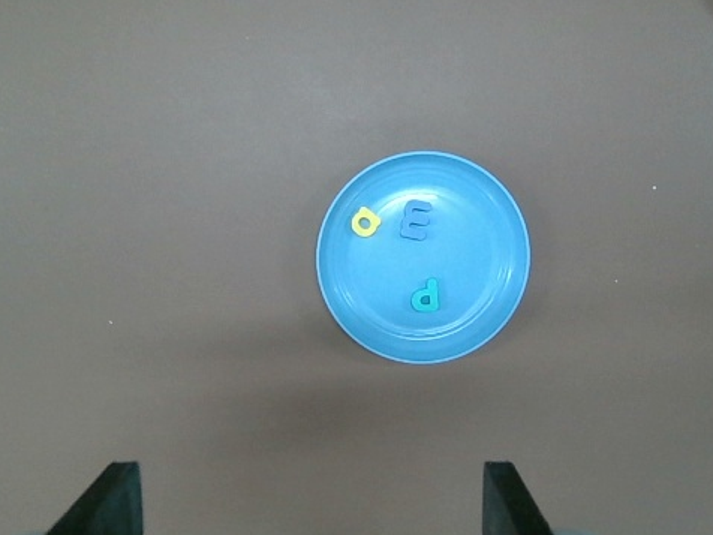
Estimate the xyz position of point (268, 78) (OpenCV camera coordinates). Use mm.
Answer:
(-81, -176, 535)

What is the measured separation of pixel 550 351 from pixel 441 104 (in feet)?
0.862

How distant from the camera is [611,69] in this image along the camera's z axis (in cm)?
54.2

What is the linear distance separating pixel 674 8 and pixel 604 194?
0.183m

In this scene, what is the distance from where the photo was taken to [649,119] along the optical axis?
0.549 m

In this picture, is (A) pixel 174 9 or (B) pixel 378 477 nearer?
(A) pixel 174 9

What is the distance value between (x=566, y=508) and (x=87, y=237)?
547 mm

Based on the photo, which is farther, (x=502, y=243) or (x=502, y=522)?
(x=502, y=243)

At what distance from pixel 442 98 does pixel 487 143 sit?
6.0 centimetres

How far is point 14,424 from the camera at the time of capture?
0.571 metres

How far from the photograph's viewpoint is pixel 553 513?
595 millimetres

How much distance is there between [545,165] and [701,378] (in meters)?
0.267

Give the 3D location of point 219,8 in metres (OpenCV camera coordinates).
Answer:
(-0.126, -0.239, 0.526)

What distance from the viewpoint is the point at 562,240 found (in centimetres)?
56.1

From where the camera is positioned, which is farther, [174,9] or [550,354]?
[550,354]

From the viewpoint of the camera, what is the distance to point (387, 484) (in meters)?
0.586

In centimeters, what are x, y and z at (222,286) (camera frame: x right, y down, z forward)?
(-12.9, 1.9, 55.9)

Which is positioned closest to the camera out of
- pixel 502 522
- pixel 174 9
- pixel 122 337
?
pixel 502 522

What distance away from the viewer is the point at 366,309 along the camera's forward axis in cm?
55.3

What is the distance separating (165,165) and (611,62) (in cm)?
43.1

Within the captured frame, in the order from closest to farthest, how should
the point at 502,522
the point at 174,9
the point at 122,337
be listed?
the point at 502,522, the point at 174,9, the point at 122,337

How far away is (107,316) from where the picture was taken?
56.0 cm

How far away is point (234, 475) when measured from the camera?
58.2 centimetres
